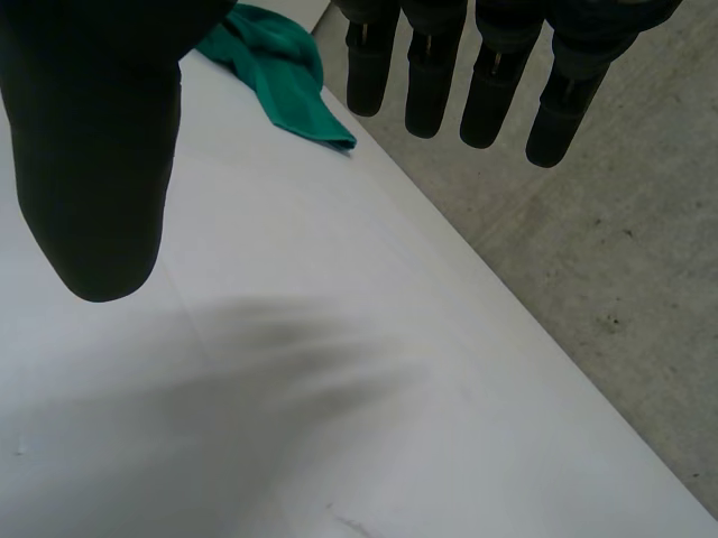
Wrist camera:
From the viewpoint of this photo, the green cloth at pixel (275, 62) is 23 inches away.
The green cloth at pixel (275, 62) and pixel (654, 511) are 26 inches apart.
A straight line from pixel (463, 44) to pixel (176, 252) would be 26 inches long.
